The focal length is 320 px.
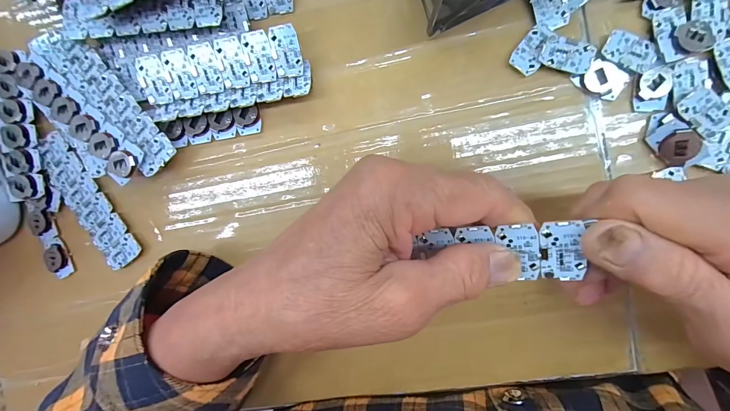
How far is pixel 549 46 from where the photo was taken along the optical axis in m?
0.189

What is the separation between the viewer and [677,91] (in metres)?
0.186

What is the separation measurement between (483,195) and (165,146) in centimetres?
20.1

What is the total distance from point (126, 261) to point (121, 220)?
3.0 cm

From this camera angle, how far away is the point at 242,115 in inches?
8.42

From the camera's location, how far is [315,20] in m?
0.211

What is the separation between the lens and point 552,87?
0.197m

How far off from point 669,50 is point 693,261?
139mm

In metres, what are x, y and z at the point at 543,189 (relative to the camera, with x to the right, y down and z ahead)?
(0.114, -0.010, 0.203)

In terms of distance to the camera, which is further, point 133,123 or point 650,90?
point 133,123

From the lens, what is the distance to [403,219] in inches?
4.59

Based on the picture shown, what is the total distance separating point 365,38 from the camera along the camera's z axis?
210 millimetres

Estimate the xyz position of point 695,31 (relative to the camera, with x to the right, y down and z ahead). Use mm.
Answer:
(183, -97, 176)

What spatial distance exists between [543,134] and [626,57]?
0.195 feet

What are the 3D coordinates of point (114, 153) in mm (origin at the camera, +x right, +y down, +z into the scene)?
(-165, -34, 210)

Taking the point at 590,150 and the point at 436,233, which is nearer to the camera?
the point at 436,233

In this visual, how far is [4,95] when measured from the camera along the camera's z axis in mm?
229

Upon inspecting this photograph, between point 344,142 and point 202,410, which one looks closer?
point 202,410

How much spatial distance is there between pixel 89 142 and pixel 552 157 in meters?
0.304

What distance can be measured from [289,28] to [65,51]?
6.14 inches

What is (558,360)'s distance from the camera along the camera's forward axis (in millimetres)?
214

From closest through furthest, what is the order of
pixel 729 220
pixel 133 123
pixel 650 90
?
pixel 729 220, pixel 650 90, pixel 133 123

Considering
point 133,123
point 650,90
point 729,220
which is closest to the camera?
point 729,220
